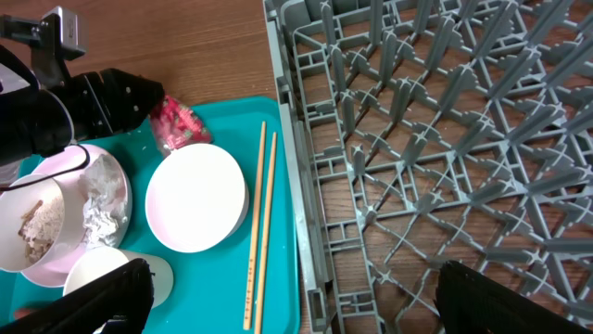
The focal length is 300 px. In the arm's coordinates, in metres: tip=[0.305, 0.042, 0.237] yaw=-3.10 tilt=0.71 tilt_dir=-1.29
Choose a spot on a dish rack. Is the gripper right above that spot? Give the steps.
Dish rack: at (483, 72)
Where the gripper would land: (339, 254)
Error right in the picture ≈ 0.165 m
Error up in the picture ≈ 0.193 m
Picture right, in the arm's axes = (cos(yaw), sin(yaw)) = (cos(-3.10), sin(-3.10)) = (-0.999, -0.042)
Picture up, in the arm's axes = (-sin(yaw), cos(yaw)) = (0.042, -0.999)
Move = error right × picture right + error up × picture up = 0.165 × (-0.999, -0.042) + 0.193 × (0.042, -0.999) = (-0.157, -0.200) m
New position = tip + move = (0.305, 0.042) + (-0.157, -0.200) = (0.148, -0.158) m
Distance to move = √((-0.157)² + (-0.200)²) = 0.254 m
Lined up (within 0.02 m)? 0.254 ≥ 0.02, so no
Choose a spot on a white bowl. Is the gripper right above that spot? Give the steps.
White bowl: at (196, 193)
Where the gripper would land: (339, 254)
Error right in the picture ≈ -0.171 m
Error up in the picture ≈ 0.070 m
Picture right, in the arm's axes = (cos(yaw), sin(yaw)) = (cos(-3.10), sin(-3.10)) = (-0.999, -0.042)
Picture up, in the arm's axes = (-sin(yaw), cos(yaw)) = (0.042, -0.999)
Move = error right × picture right + error up × picture up = -0.171 × (-0.999, -0.042) + 0.070 × (0.042, -0.999) = (0.174, -0.063) m
New position = tip + move = (0.305, 0.042) + (0.174, -0.063) = (0.479, -0.021) m
Distance to move = √(0.174² + (-0.063)²) = 0.185 m
Lined up (within 0.02 m)? 0.185 ≥ 0.02, so no
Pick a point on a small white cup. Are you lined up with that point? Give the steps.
Small white cup: at (102, 260)
Where the gripper would land: (339, 254)
Error right in the picture ≈ -0.227 m
Error up in the picture ≈ -0.007 m
Picture right, in the arm's axes = (cos(yaw), sin(yaw)) = (cos(-3.10), sin(-3.10)) = (-0.999, -0.042)
Picture up, in the arm's axes = (-sin(yaw), cos(yaw)) = (0.042, -0.999)
Move = error right × picture right + error up × picture up = -0.227 × (-0.999, -0.042) + (-0.007) × (0.042, -0.999) = (0.226, 0.017) m
New position = tip + move = (0.305, 0.042) + (0.226, 0.017) = (0.531, 0.059) m
Distance to move = √(0.226² + 0.017²) = 0.227 m
Lined up (within 0.02 m)? 0.227 ≥ 0.02, so no
